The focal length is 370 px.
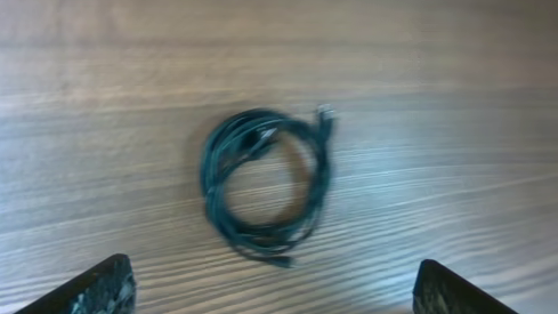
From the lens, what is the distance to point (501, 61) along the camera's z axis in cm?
47.6

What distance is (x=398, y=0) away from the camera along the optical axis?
41.4cm

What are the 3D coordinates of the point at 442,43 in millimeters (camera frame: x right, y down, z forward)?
(195, -135, 437)

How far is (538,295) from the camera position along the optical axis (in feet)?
1.565

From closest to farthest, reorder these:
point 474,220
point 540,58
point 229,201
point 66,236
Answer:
point 66,236, point 229,201, point 474,220, point 540,58

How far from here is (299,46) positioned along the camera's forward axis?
0.362m

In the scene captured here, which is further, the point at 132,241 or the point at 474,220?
the point at 474,220

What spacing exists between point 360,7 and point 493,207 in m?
0.291

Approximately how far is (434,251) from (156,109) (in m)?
0.328

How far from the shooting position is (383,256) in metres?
0.388

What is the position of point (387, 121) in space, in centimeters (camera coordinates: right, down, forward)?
(11.7, -3.8, 39.8)

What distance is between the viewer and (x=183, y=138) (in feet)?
1.033

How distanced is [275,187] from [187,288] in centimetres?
11.4

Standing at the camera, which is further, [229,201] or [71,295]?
[229,201]

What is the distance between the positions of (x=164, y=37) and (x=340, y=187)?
0.708ft

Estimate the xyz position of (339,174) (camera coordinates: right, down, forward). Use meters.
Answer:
(0.060, 0.017, 0.372)

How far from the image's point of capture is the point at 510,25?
1.599 ft

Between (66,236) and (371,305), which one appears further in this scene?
(371,305)

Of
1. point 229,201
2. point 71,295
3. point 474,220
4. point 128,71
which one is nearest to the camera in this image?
point 71,295

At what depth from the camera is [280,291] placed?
0.342 meters

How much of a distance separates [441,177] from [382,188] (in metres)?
0.083

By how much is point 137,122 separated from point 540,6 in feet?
1.851

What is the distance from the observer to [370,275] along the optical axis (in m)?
0.380
